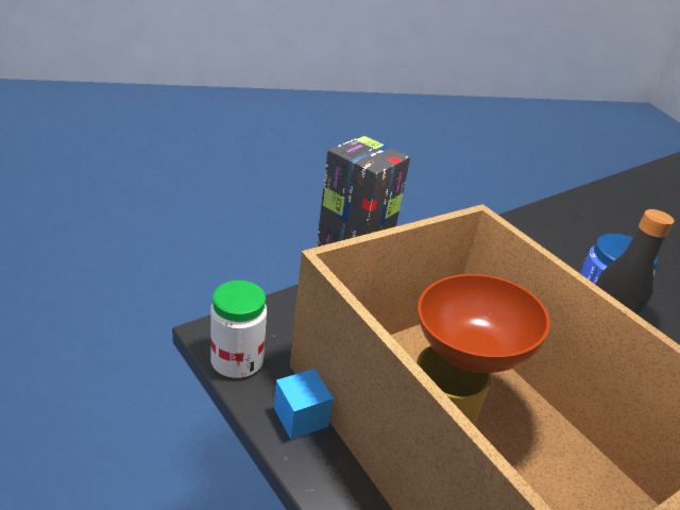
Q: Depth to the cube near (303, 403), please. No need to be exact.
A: 0.63 m
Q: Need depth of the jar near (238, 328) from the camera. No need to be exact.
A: 0.65 m
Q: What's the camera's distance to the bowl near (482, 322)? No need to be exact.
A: 0.67 m
